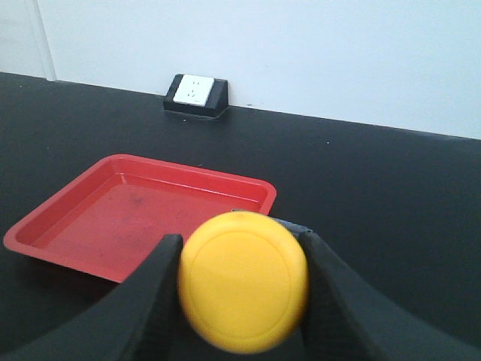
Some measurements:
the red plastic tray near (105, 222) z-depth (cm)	57.7
